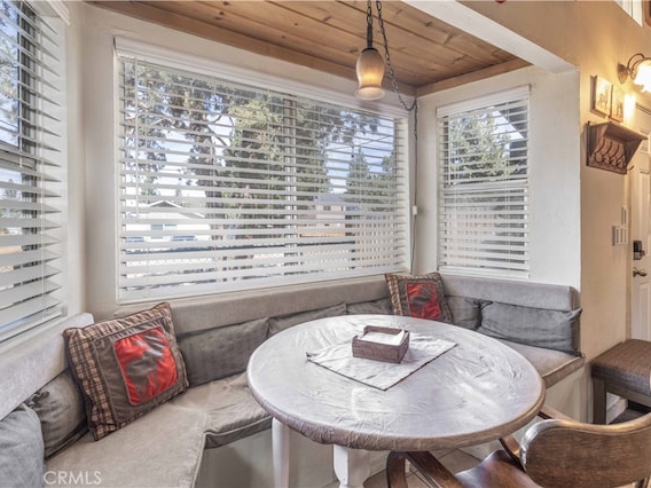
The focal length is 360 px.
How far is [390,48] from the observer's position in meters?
2.42

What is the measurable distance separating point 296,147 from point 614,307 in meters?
2.47

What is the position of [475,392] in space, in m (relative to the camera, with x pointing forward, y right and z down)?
(1.02, 0.43, 0.42)

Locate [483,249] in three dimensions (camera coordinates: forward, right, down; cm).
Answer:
(271, 119, 4)

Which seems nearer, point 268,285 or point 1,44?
point 1,44

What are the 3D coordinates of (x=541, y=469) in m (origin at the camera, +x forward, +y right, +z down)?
(0.63, 0.38, 0.39)

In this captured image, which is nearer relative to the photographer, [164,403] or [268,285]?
[164,403]

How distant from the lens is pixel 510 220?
2.54 metres

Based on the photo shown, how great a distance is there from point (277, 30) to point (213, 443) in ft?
7.27

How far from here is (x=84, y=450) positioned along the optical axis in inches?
48.0

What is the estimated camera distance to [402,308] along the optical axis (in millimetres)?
2520

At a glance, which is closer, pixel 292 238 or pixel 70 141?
pixel 70 141

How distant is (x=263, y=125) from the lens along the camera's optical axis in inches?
90.1

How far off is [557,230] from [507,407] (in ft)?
5.75

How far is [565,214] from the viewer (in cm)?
224

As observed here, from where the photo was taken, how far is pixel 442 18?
63.3 inches

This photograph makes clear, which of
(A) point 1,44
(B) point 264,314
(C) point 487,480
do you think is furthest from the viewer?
(B) point 264,314

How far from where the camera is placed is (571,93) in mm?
2186

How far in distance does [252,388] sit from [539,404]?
2.64 feet

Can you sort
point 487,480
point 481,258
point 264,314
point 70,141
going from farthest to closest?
1. point 481,258
2. point 264,314
3. point 70,141
4. point 487,480

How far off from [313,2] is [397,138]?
1351 millimetres

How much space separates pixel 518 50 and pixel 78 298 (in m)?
2.55

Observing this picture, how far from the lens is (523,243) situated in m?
2.49
